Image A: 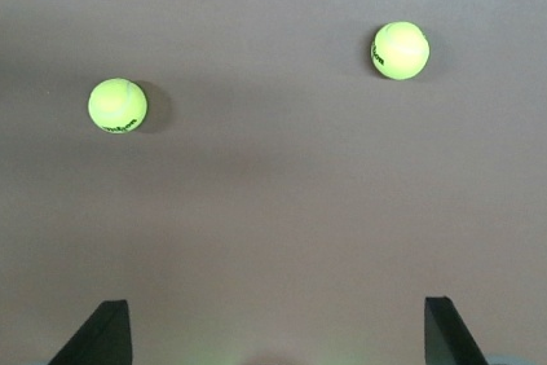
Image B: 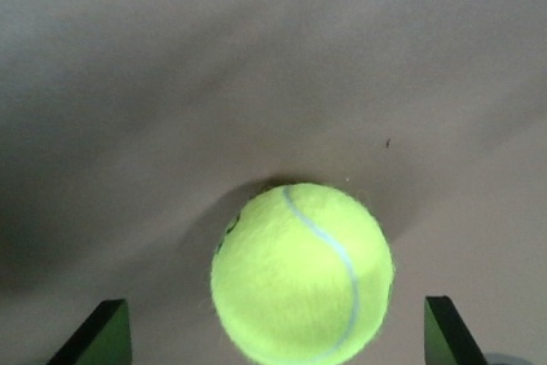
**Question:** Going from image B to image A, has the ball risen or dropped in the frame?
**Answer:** Risen

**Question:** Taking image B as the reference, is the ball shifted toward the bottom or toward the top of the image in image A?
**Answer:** Toward the top

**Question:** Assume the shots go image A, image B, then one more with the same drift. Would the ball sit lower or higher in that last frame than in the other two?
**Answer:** Lower

